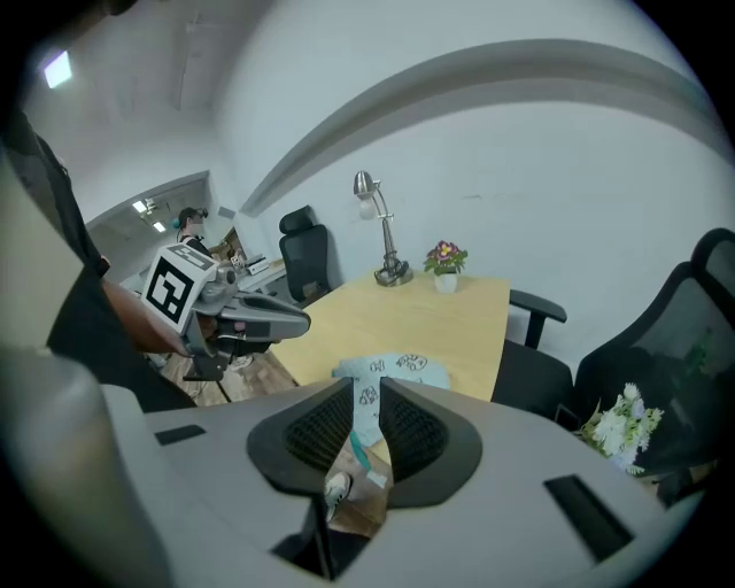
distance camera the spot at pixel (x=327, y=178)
95.2 centimeters
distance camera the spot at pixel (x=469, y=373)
26.6 centimeters
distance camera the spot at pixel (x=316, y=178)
100.0 centimeters
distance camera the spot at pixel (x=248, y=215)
179.2 centimeters
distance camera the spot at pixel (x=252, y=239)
201.3 centimeters
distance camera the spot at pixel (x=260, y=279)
129.5 centimeters
